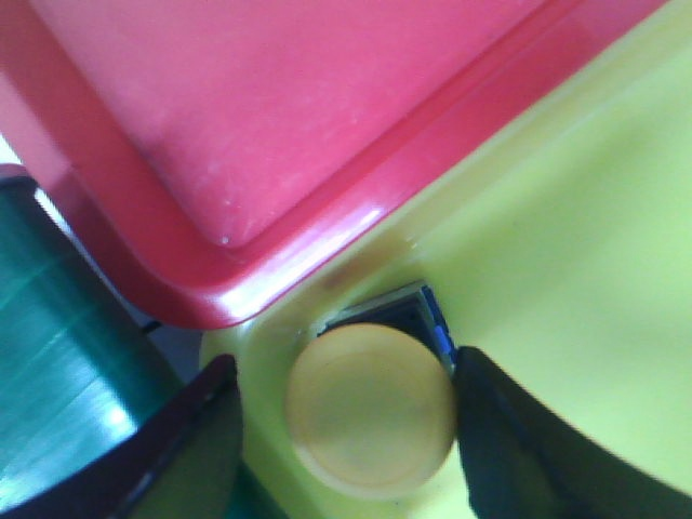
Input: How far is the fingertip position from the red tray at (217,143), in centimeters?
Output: That's about 11.6 cm.
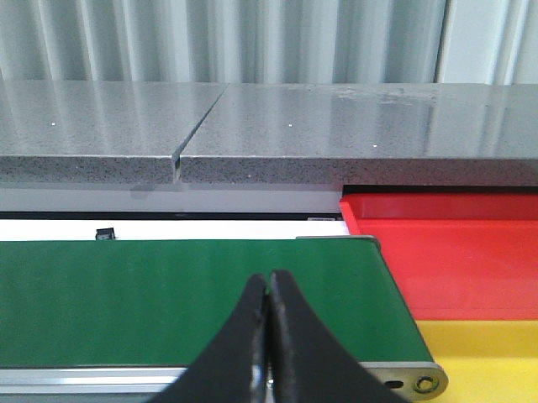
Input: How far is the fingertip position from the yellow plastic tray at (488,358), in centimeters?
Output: That's about 30.2 cm.
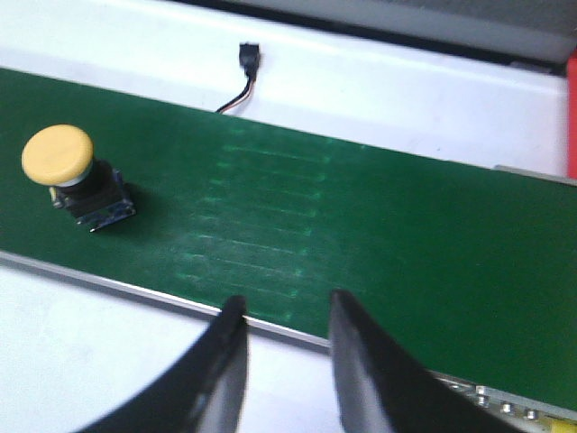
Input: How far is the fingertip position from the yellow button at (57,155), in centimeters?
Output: That's about 18.5 cm.
